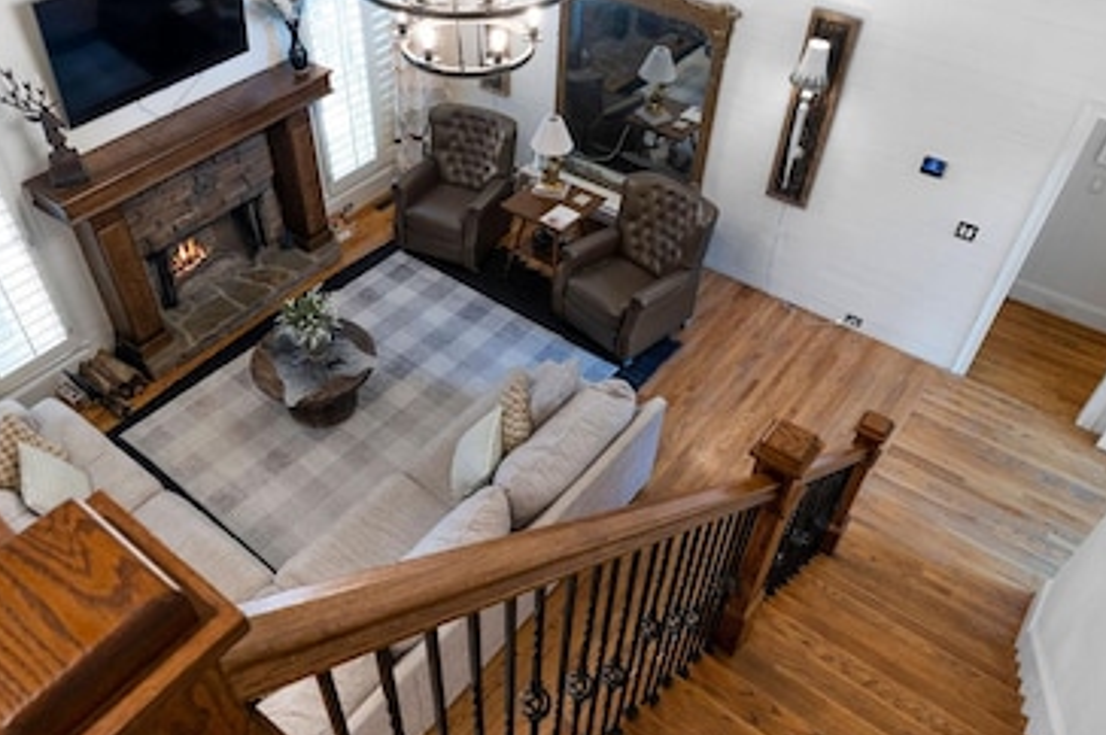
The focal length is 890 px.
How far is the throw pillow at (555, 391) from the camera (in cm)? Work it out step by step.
Endpoints: (542, 362), (542, 424)
Actual size: about 32.4 cm
Apparent size = 424 - 362 = 62 px
Depth = focal length * actual size / apparent size = 890 * 32.4 / 62 = 465.1 cm
